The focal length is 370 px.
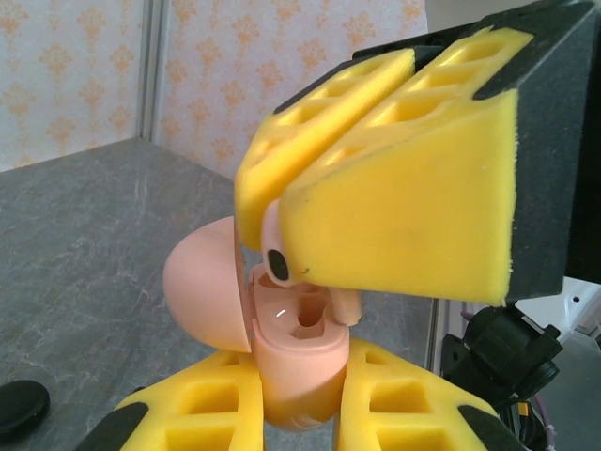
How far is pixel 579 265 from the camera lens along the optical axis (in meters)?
0.096

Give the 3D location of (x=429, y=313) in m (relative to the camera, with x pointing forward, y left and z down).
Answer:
(0.594, -0.216, 0.140)

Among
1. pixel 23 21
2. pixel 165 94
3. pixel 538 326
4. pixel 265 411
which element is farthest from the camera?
pixel 165 94

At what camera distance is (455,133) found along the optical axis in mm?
51

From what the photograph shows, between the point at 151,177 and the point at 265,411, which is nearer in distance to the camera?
the point at 265,411

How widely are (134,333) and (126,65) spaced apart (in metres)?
0.592

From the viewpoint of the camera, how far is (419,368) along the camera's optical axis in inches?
2.81

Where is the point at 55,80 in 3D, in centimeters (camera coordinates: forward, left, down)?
(63.1, 41.5, -25.2)

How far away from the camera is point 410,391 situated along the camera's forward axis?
0.067 m

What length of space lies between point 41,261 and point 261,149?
19.39 inches

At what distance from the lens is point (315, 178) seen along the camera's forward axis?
0.182 ft

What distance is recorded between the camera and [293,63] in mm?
695

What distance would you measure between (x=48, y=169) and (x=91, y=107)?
168 mm

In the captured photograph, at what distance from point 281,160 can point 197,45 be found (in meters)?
0.794

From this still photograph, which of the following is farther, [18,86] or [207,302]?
[18,86]

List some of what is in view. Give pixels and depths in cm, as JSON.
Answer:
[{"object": "pink charging case", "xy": [295, 370], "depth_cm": 6.9}, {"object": "pinkish-white earbud", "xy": [276, 255], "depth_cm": 6.1}]

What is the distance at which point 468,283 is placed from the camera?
0.191ft

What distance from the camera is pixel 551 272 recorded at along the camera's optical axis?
0.229 ft
